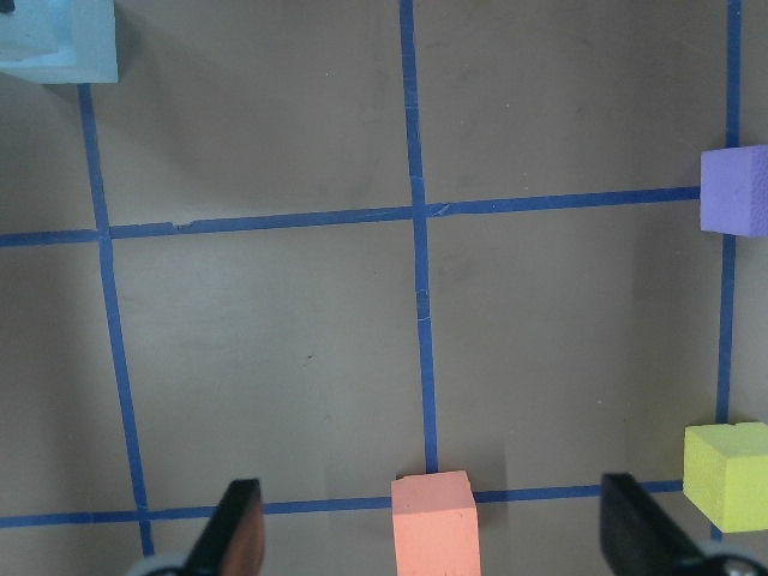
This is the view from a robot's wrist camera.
Find the left/right offset of the resting block at (726, 456) relative to the tips of the gripper. (Unit: mm)
Right by 232 millimetres
In gripper-forward terms, how far away is the resting block at (726, 456) from the tips in mm?
Around 232 millimetres
